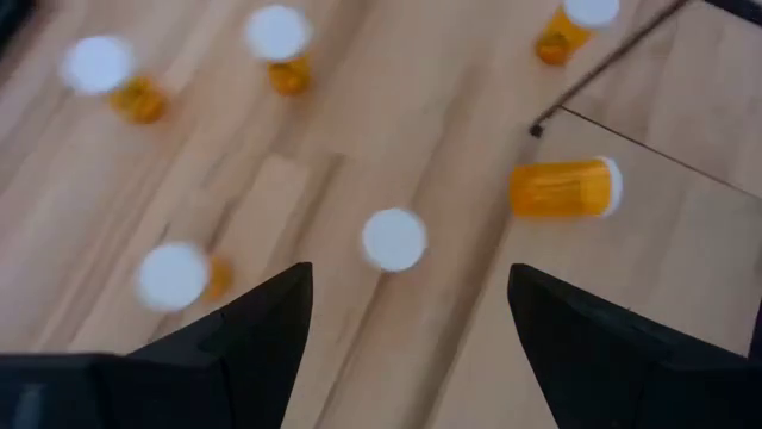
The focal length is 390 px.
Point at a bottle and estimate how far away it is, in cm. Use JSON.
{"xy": [584, 17], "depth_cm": 31.7}
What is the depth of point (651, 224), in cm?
31.5
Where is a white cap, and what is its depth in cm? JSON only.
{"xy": [279, 29], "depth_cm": 29.4}
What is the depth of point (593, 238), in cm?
30.9
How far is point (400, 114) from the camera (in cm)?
36.1
